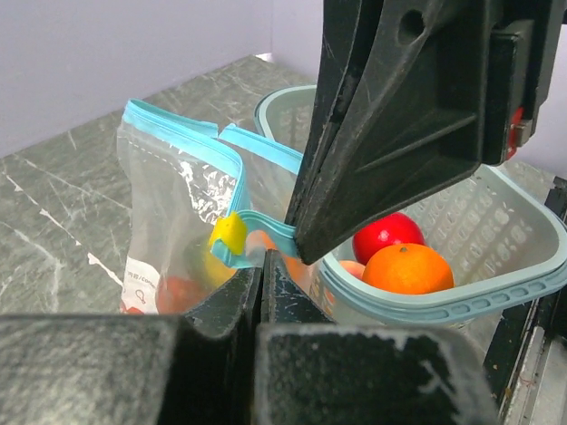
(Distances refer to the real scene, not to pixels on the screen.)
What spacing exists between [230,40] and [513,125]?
0.802m

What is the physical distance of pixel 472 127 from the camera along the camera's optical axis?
0.423 ft

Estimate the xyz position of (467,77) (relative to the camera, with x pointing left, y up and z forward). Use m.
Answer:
(-0.062, 0.045, 0.118)

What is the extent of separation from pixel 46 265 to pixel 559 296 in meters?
0.613

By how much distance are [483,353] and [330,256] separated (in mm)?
259

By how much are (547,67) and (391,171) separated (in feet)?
0.203

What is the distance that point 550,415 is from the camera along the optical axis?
334 millimetres

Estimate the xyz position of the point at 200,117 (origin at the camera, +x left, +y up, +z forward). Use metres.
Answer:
(0.158, 0.180, 0.671)

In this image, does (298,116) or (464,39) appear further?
(298,116)

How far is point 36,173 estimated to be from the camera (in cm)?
53.3

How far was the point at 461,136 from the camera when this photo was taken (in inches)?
5.29

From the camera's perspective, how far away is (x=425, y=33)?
0.100 m

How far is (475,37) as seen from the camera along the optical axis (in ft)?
0.358

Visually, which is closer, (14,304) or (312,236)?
(312,236)

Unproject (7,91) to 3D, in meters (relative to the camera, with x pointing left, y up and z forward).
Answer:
(0.408, 0.178, 0.519)

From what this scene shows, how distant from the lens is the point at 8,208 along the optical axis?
0.479 meters

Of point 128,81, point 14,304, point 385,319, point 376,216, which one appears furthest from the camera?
point 128,81

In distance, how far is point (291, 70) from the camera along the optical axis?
0.843m

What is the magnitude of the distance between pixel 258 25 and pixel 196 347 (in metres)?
0.939

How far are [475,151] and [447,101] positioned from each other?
2.3cm

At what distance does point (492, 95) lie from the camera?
12.2 centimetres

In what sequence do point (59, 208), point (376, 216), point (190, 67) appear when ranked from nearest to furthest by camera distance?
point (376, 216) < point (59, 208) < point (190, 67)

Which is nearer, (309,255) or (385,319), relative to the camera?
(309,255)
